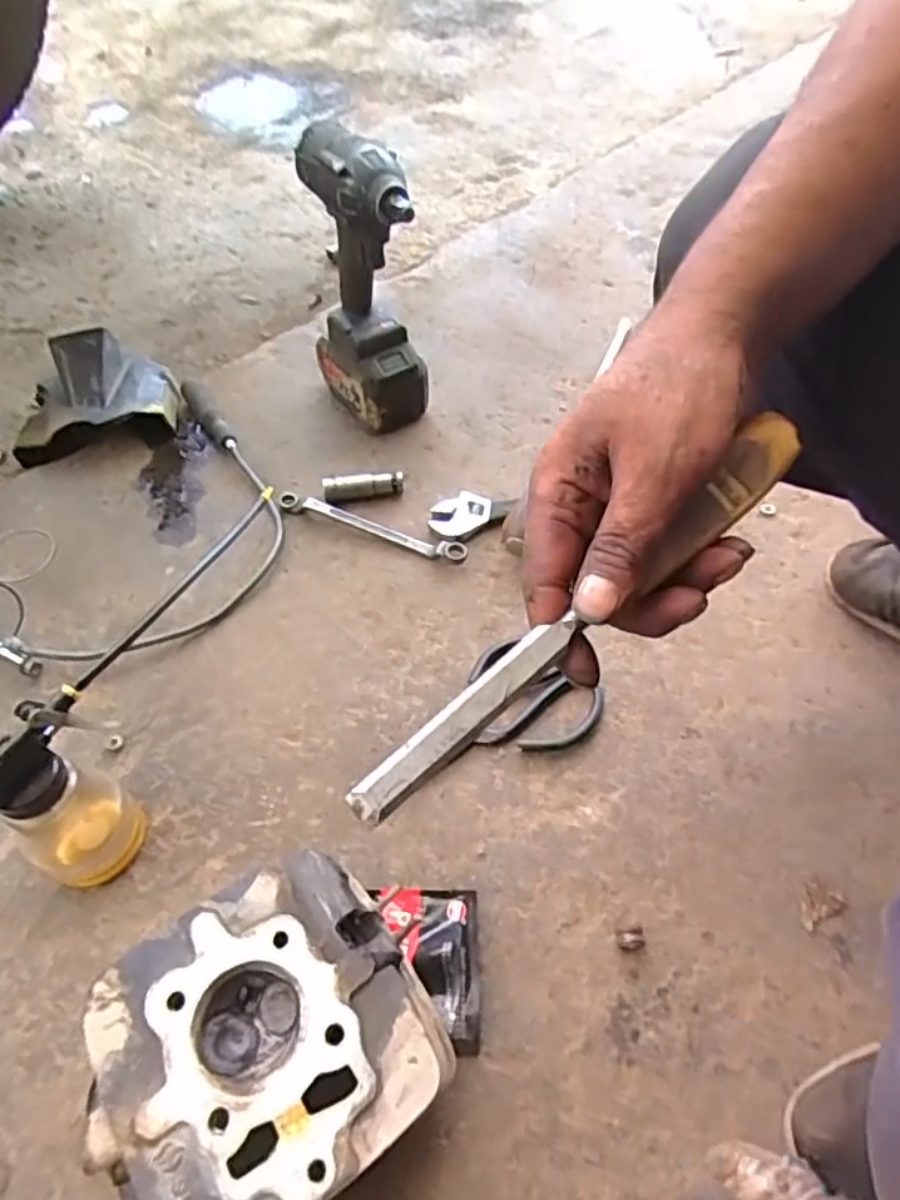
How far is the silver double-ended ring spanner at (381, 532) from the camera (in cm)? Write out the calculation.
Edge pixels: (278, 499), (467, 558)
True span parallel to the image plane: about 18.4 cm
Apparent span = sqrt((467 - 278)^2 + (558 - 499)^2) = 198 px
Focal length: about 720 px
Distance from the camera = focal length * true span / apparent span = 720 * 18.4 / 198 = 66.9 cm
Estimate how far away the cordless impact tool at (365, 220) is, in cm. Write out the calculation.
Edge pixels: (337, 121), (373, 434)
True span parallel to the image plane: about 29.9 cm
Apparent span = sqrt((373 - 337)^2 + (434 - 121)^2) = 315 px
Distance from the camera = focal length * true span / apparent span = 720 * 29.9 / 315 = 68.3 cm
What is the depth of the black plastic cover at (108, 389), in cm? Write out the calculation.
Edge pixels: (24, 422), (181, 422)
True span parallel to the image plane: about 16.5 cm
Apparent span = 181 - 24 = 157 px
Distance from the camera = focal length * true span / apparent span = 720 * 16.5 / 157 = 75.7 cm
